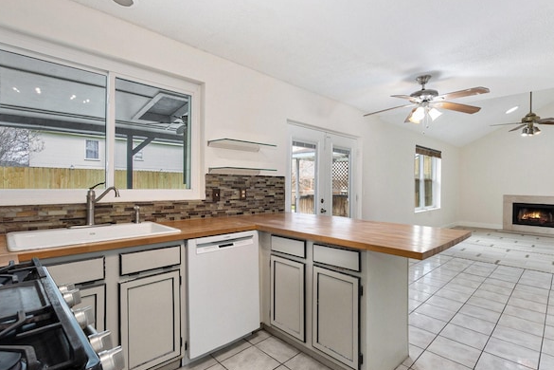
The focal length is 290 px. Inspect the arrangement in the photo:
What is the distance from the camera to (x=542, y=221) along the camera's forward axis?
7.33 m

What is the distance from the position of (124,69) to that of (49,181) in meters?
0.99

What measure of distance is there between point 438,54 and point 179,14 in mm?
2349

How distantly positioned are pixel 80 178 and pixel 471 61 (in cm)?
366

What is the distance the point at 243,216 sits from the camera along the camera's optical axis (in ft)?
9.45

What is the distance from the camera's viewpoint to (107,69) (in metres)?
2.16

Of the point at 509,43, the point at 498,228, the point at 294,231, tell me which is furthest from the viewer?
the point at 498,228

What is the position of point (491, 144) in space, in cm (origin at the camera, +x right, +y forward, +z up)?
(595, 808, 112)

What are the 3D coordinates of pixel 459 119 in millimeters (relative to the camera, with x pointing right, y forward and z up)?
(3893, 6207, 1406)

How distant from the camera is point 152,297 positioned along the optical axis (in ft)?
5.77

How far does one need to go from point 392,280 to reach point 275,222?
98cm

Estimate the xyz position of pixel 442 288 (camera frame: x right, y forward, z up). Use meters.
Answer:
(1.97, 3.49, -1.23)

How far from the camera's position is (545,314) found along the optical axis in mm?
2830

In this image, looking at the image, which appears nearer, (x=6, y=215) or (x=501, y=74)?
(x=6, y=215)

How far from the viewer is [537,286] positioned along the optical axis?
3.61 metres

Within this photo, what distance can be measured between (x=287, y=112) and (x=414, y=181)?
12.9ft

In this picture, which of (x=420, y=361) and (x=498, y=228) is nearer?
(x=420, y=361)

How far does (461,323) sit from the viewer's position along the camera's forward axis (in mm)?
2631

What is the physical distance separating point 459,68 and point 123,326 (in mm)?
3771

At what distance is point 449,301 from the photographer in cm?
313

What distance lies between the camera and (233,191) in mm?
2894

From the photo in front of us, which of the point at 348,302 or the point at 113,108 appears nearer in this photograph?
the point at 348,302

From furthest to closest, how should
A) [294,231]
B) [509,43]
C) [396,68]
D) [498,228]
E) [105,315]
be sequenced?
[498,228]
[396,68]
[509,43]
[294,231]
[105,315]
